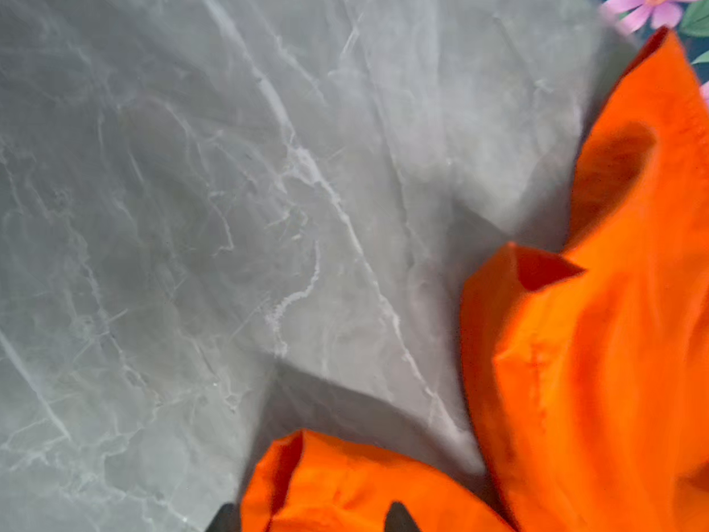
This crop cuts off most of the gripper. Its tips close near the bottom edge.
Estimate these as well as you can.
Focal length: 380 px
Along the tool axis, the orange shorts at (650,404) sit beyond the tool tip by 5.3 inches.
I need to move sideways to line up with the orange shorts, and the move is 8.9 inches right.
